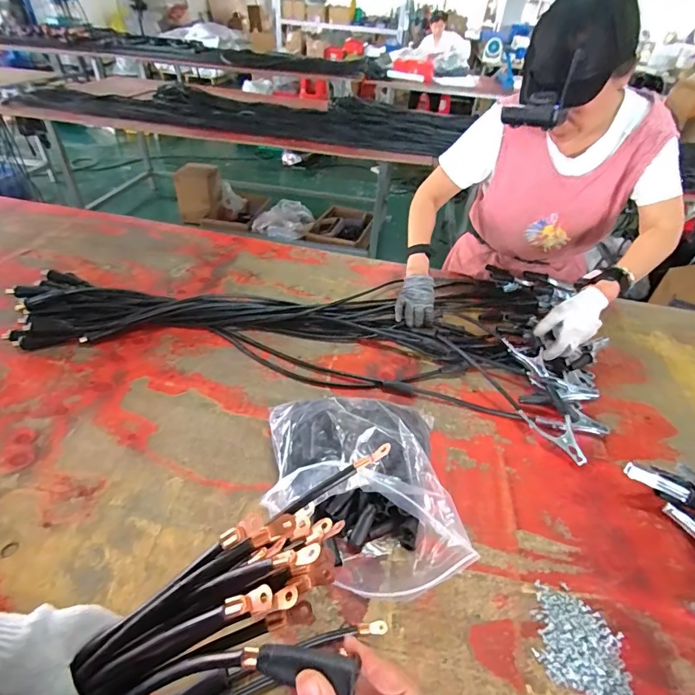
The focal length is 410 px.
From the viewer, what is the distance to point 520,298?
3.501 feet

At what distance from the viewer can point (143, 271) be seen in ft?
3.726

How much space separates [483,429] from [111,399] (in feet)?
2.334

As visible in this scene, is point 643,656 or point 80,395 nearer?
point 643,656

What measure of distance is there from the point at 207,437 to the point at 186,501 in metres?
0.126

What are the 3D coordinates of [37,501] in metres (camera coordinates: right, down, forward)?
(-0.466, 0.232, 0.617)

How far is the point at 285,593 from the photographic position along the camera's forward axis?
0.981ft

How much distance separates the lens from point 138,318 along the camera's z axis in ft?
3.055

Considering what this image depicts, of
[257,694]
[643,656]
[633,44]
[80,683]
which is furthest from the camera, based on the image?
[633,44]

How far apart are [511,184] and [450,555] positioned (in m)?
0.821

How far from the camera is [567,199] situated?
0.922 metres

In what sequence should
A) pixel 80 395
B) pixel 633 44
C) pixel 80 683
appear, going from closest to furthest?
pixel 80 683 < pixel 633 44 < pixel 80 395

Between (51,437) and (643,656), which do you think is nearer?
(643,656)

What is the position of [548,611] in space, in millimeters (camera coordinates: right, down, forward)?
(268, 351, 546)

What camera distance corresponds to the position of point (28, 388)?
0.786 m

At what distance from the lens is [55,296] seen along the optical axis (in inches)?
36.27

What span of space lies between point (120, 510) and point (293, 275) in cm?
72.5

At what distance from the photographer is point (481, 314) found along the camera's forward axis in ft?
3.447

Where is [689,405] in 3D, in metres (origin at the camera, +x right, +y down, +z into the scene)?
(0.719, 0.122, 0.861)

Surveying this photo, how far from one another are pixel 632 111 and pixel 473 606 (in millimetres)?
939

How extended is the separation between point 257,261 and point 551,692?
1104 mm

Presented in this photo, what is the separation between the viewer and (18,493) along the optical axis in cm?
62.4

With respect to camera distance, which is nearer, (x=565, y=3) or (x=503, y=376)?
(x=565, y=3)
